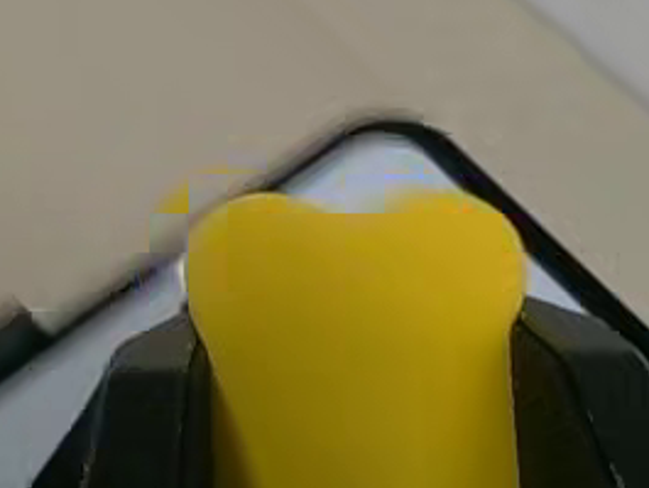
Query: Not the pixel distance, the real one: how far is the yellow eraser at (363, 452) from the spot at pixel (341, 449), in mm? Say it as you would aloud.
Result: Two millimetres.
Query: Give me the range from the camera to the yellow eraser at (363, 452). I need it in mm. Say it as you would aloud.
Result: Eighty-eight millimetres.
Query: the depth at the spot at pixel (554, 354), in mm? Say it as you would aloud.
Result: Eighty-four millimetres.
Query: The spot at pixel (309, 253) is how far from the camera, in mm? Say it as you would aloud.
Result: Ninety-two millimetres.
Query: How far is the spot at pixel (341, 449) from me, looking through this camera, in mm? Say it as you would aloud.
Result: Eighty-eight millimetres.
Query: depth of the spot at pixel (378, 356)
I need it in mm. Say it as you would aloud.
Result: Ninety-one millimetres.
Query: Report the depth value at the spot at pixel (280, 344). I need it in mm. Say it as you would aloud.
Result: Ninety-one millimetres.
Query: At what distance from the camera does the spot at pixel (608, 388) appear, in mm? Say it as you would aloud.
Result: Seventy-nine millimetres.
